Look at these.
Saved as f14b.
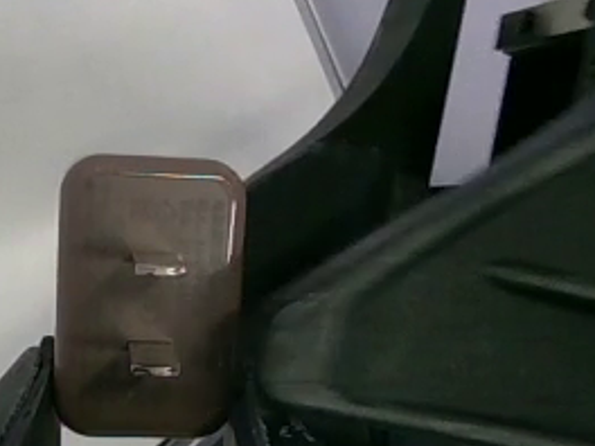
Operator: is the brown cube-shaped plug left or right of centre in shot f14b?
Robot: left
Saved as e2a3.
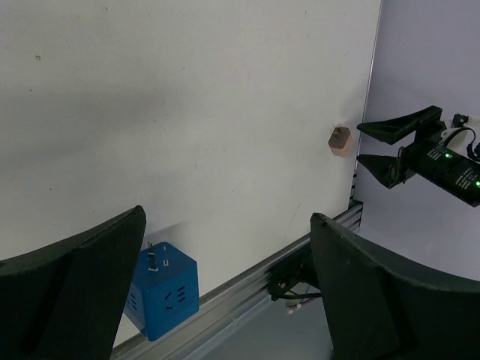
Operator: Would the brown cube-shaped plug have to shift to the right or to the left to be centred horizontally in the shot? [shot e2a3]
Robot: left
